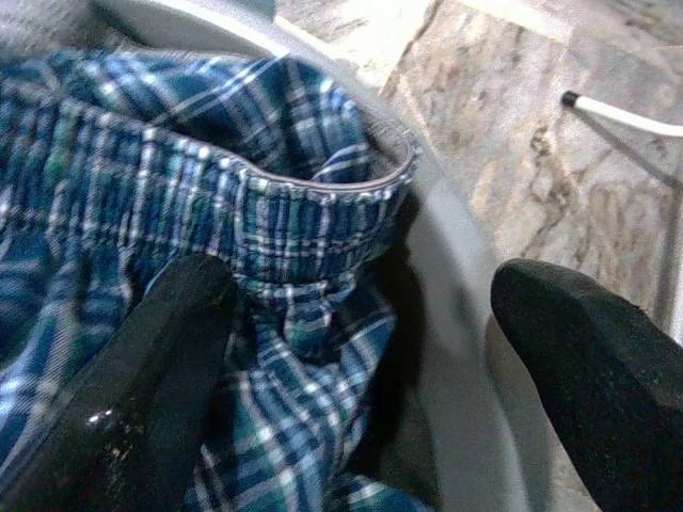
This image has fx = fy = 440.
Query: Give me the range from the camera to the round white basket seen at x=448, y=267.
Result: It's 121 mm away.
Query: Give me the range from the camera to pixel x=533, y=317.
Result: Pixel x=533, y=317 sits about 88 mm away.
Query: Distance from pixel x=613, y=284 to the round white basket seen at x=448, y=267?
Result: It's about 823 mm.
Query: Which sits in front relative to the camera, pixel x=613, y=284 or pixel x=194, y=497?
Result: Closer: pixel x=194, y=497
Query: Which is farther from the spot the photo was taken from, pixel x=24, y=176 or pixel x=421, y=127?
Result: That's pixel x=421, y=127.
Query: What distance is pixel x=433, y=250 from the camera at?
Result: Roughly 125 mm from the viewpoint.
